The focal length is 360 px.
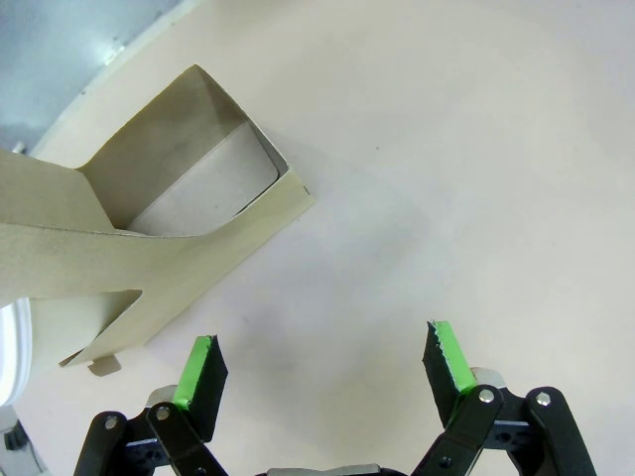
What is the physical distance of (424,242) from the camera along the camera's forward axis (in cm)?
23.2

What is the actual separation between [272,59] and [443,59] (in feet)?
0.44

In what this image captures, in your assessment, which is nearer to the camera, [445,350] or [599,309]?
[445,350]

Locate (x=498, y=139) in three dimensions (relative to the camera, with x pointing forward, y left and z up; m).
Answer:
(0.229, -0.130, 0.075)

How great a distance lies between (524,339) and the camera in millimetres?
216

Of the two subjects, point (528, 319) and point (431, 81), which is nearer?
point (528, 319)

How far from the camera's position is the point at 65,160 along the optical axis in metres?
0.28

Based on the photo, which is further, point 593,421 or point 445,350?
point 593,421

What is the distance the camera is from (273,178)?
0.819ft

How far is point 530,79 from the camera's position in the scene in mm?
228

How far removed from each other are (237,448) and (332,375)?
0.10 meters

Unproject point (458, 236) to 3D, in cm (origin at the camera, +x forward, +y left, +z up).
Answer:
(22.8, -9.5, 0.5)

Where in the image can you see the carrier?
(149, 233)

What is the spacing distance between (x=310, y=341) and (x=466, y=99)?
0.21 meters

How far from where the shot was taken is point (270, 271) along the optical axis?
244 mm

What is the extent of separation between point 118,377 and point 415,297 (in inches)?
9.64

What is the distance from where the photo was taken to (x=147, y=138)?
7.43 inches

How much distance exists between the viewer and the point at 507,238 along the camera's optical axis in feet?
0.73
